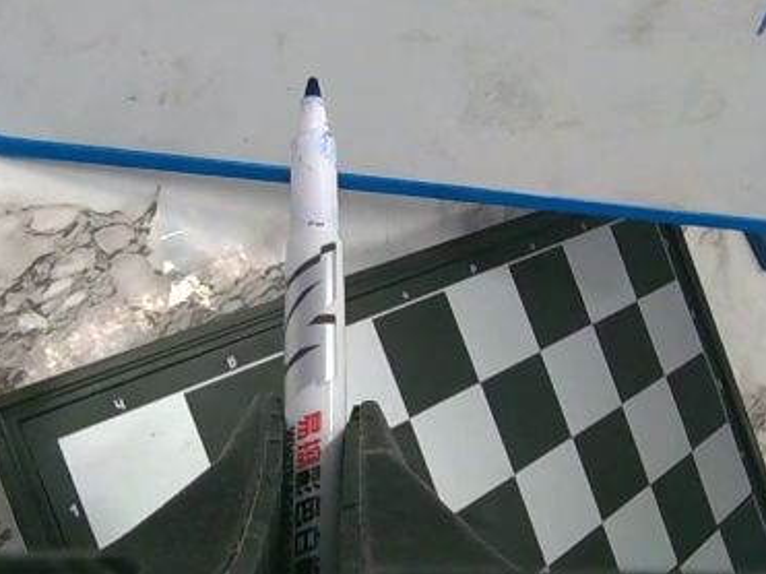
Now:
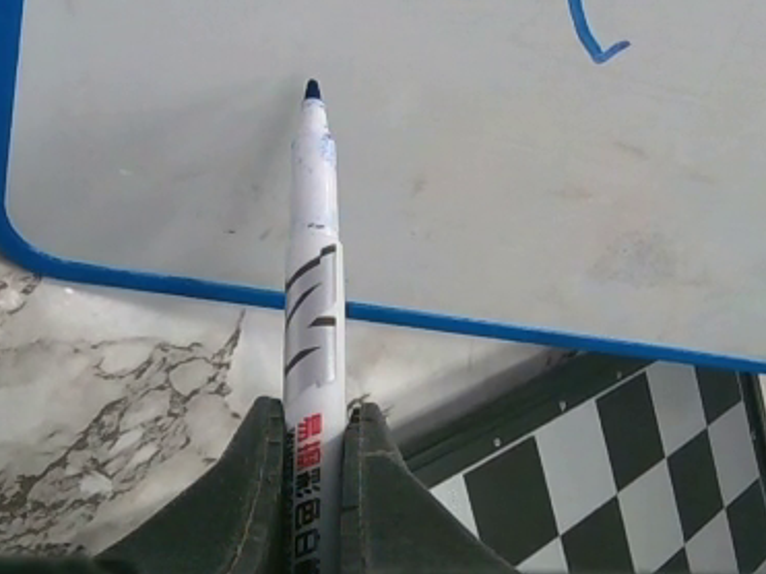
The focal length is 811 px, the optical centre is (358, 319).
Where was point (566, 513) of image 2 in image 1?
[486, 363]
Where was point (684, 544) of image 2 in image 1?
[621, 404]
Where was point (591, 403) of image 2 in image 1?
[504, 269]
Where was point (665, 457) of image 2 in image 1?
[592, 323]
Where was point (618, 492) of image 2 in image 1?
[541, 350]
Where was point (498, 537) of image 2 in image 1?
[414, 378]
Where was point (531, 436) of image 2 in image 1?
[442, 293]
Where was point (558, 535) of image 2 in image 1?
[478, 382]
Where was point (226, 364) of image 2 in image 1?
[146, 229]
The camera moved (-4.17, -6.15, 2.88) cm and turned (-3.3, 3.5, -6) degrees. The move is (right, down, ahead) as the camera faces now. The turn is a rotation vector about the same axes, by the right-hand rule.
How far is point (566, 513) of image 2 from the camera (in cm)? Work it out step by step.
In image 1: (486, 363)
Lens distortion: small
With the camera's turn undone = (486, 363) rotated by (3.3, -3.5, 6) degrees = (433, 327)
Parallax in y = 327 - 513 = -186 px
Pixels from centre = 327 - 319 = 8 px
Depth = (focal length × move down - pixels from centre × move ahead) / parallax = (811 × (-6.15) - 8 × 2.88) / (-186) = (-4987.65 - 23.04) / (-186) = -5010.69 / (-186) = 26.9 cm
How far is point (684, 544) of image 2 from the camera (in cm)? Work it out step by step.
In image 1: (621, 404)
Lens distortion: small
With the camera's turn undone = (621, 404) rotated by (3.3, -3.5, 6) degrees = (559, 380)
Parallax in y = 380 - 544 = -164 px
Pixels from centre = 380 - 319 = 61 px
Depth = (focal length × move down - pixels from centre × move ahead) / parallax = (811 × (-6.15) - 61 × 2.88) / (-164) = (-4987.65 - 175.68) / (-164) = -5163.33 / (-164) = 31.5 cm
